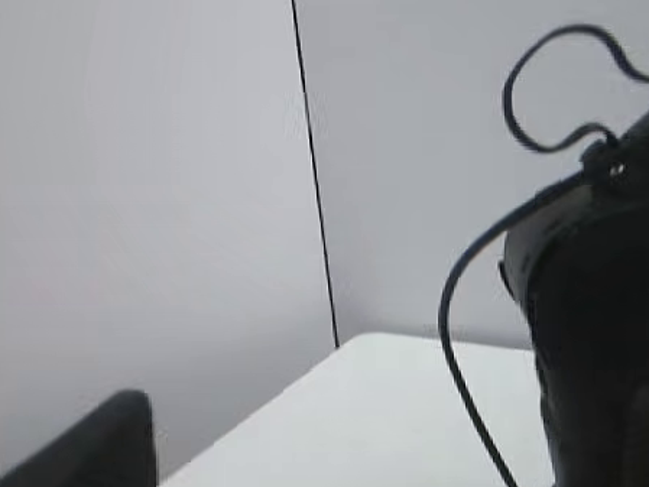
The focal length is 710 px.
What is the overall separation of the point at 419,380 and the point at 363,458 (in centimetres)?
14.1

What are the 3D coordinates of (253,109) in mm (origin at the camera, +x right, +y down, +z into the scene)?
(-76, -145, 772)

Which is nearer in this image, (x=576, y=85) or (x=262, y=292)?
(x=576, y=85)

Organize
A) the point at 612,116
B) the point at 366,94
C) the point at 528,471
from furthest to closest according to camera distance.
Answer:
1. the point at 366,94
2. the point at 612,116
3. the point at 528,471

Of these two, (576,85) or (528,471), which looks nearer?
(528,471)

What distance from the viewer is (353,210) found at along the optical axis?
852mm

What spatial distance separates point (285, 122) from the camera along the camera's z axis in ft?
2.66

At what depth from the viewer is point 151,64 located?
2.200ft

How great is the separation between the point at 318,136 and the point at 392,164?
0.325ft

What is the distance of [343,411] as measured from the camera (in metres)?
0.65

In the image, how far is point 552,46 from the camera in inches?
26.17

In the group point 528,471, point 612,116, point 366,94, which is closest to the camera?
point 528,471

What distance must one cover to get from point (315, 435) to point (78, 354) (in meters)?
0.22

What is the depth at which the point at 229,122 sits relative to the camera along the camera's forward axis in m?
0.75

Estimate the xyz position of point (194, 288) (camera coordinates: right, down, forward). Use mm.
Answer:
(-132, 46, 741)

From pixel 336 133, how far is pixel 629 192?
23.69 inches

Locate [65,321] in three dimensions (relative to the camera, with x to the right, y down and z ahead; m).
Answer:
(-0.223, 0.067, 0.639)

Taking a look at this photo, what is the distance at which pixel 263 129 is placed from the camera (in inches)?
30.95

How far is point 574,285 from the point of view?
24.5 centimetres

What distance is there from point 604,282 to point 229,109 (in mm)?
563

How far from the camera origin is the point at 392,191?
32.00 inches

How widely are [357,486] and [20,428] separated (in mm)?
285

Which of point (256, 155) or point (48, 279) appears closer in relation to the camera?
point (48, 279)
